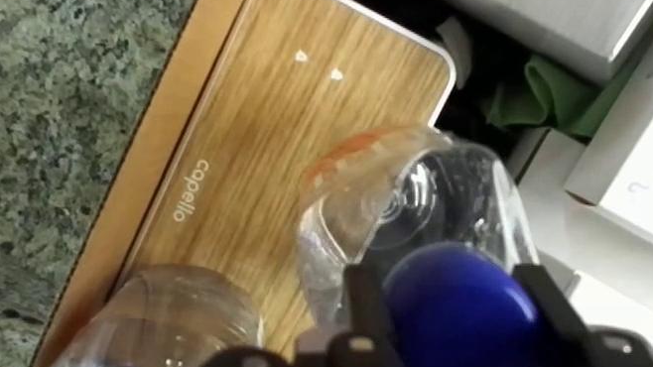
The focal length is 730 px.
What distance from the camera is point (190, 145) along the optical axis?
316 mm

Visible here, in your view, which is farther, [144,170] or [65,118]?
[65,118]

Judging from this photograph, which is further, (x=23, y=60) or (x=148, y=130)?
(x=23, y=60)

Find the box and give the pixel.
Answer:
(162, 149)

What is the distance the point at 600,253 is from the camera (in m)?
0.321

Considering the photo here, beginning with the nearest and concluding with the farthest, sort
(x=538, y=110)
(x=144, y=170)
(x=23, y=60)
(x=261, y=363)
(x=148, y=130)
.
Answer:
1. (x=261, y=363)
2. (x=148, y=130)
3. (x=144, y=170)
4. (x=538, y=110)
5. (x=23, y=60)

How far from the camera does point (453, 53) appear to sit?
364 millimetres

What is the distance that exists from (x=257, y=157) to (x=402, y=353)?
18.3 centimetres

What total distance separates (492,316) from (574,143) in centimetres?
20.4

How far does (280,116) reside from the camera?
12.45 inches

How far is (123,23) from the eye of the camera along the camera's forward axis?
474 millimetres

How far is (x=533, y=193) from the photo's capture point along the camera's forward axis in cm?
32.8

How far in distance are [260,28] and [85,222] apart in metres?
0.235

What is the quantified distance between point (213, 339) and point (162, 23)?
28.1 centimetres

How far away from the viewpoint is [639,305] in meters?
0.308

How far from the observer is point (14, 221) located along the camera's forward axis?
0.480 m

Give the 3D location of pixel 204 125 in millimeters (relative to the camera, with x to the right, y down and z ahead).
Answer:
(-52, -25, 315)

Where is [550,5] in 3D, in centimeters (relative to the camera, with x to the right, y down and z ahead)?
(8.6, -6.8, 29.0)
